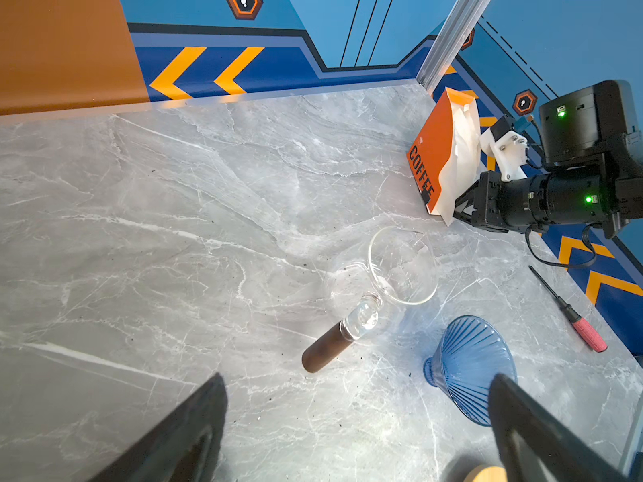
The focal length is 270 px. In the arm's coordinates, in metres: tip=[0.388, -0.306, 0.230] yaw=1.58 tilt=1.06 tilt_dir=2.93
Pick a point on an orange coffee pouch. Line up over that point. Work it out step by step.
Orange coffee pouch: at (428, 167)
Going straight down, the gripper lands at: (278, 407)
Gap right in the image ≈ 0.189 m
Gap up in the image ≈ 0.315 m
Image right, in the arm's axes = (cos(yaw), sin(yaw)) = (cos(1.58), sin(1.58)) = (-0.009, 1.000)
Image up, in the arm's axes = (-sin(yaw), cos(yaw)) = (-1.000, -0.009)
Move = gap right × image right + gap up × image up = 0.189 × (-0.009, 1.000) + 0.315 × (-1.000, -0.009) = (-0.317, 0.186) m
New position = tip + move = (0.388, -0.306) + (-0.317, 0.186) = (0.071, -0.120) m
Length of the move = √((-0.317)² + 0.186²) = 0.368 m
Lined up to begin with (within 0.02 m)? 0.368 ≥ 0.02, so no
